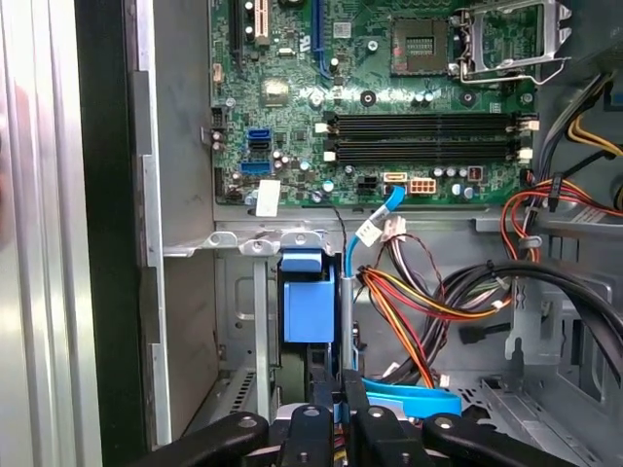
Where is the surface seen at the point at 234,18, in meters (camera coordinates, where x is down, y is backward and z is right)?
(-0.162, -0.281, -0.057)

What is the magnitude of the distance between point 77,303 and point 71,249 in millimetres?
47

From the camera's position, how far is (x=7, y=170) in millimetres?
324

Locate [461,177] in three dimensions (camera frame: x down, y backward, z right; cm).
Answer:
(-4.6, -29.1, 11.4)

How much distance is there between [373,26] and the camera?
0.286 m

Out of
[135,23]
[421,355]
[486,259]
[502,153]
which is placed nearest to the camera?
[135,23]

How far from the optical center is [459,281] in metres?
0.267

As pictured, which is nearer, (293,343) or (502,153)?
(293,343)

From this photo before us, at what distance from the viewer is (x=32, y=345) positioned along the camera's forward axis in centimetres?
33.7

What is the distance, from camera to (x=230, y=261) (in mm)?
320

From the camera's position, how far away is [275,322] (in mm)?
171

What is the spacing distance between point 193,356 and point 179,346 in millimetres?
25

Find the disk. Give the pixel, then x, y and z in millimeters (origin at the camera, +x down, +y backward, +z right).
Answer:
(310, 306), at (29, -163, -1)

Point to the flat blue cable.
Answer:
(409, 399)

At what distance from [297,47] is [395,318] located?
0.693 ft

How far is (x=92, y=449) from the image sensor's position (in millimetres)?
345

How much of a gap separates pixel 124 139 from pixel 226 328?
0.695ft

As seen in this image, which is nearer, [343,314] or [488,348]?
[343,314]

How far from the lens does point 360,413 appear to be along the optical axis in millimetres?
112
